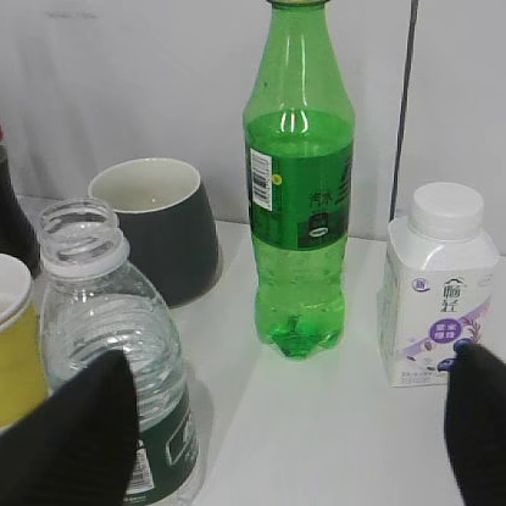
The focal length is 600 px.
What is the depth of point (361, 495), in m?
0.299
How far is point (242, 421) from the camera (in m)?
0.345
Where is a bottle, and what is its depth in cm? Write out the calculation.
Location: (300, 118)
Edges: (246, 179), (349, 179)
Span in pixels = 349 - 246 = 103 px
True span ≈ 5.6 cm
Distance = focal length * true span / span in pixels = 600 * 5.6 / 103 = 32.6 cm
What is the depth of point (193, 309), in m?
0.432
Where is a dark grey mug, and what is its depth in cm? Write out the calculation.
Location: (156, 195)
Edges: (129, 161), (209, 287)
Span in pixels = sqrt((209 - 129)^2 + (287 - 161)^2) = 149 px
True span ≈ 11.0 cm
Distance = focal length * true span / span in pixels = 600 * 11.0 / 149 = 44.3 cm
